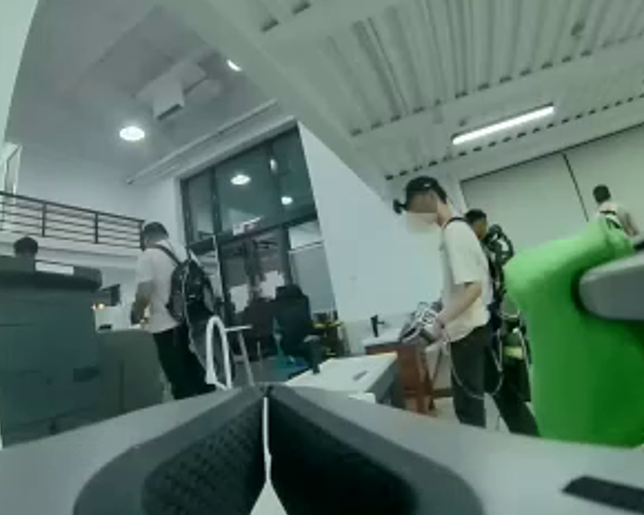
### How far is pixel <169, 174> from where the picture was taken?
6.59 m

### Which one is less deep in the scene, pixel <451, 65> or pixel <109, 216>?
pixel <451, 65>

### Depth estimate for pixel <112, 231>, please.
6.01 m

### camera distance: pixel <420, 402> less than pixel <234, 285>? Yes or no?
yes

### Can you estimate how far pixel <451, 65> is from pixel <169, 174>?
5.95 m

